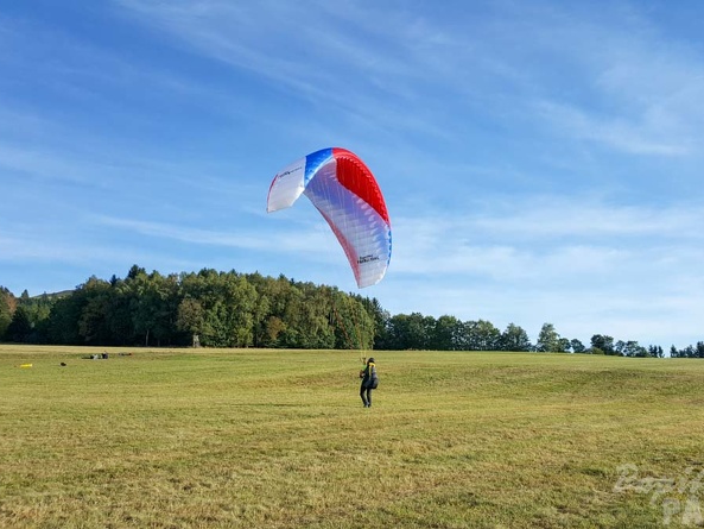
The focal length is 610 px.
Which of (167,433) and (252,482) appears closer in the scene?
(252,482)

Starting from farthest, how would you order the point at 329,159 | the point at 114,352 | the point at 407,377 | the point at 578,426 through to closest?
the point at 114,352, the point at 407,377, the point at 329,159, the point at 578,426

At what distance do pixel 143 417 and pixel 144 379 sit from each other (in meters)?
15.6

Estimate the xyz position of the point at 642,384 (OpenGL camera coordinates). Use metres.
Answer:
(14.48, -5.97, -29.20)

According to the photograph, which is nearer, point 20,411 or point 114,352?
point 20,411

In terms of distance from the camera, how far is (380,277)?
21404mm

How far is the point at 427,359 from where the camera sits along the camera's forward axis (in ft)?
154

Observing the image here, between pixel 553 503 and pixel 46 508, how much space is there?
7095mm

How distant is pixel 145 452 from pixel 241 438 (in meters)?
2.27

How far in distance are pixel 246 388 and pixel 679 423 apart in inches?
721

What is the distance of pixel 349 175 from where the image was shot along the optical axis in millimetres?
21404

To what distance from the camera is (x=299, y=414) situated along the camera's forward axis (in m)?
18.3

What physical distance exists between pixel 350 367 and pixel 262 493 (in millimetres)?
28260

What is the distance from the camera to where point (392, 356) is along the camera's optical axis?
52.1 metres

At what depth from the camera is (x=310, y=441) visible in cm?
1361

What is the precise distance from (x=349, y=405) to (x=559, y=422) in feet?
24.0

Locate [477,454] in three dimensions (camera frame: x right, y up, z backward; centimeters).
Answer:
(258, -388, -1222)

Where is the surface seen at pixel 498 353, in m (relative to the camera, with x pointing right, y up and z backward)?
(16.32, -9.93, -66.56)

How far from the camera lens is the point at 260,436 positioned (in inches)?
559

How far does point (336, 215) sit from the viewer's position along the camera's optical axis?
73.1ft

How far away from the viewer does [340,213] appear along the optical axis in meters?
22.2

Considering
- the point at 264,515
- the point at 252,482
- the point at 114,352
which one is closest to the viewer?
the point at 264,515
